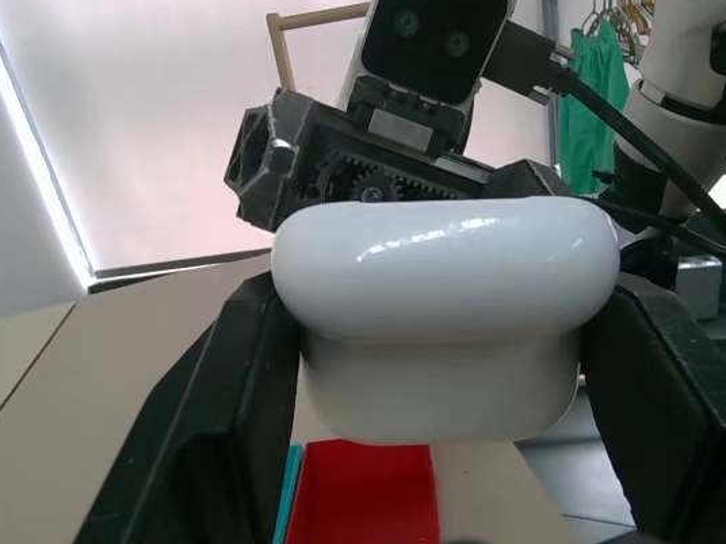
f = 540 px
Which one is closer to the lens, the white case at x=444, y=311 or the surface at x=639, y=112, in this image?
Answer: the white case at x=444, y=311
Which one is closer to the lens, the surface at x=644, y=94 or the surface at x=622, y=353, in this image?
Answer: the surface at x=622, y=353
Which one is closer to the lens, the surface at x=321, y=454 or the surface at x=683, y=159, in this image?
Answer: the surface at x=683, y=159
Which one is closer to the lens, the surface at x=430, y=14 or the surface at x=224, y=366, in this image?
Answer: the surface at x=224, y=366
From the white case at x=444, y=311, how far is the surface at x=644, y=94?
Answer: 270 mm
